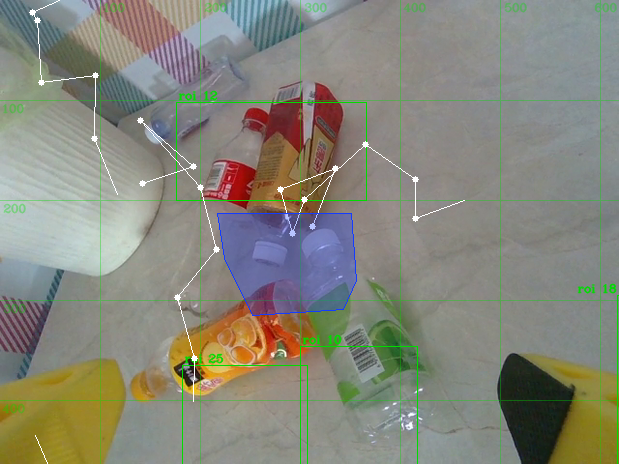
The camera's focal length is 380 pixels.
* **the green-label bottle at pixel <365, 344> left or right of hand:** Right.
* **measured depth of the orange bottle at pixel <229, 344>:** 309mm.
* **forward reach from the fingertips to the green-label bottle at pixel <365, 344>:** 121mm.
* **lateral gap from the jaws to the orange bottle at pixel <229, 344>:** Left by 64mm.
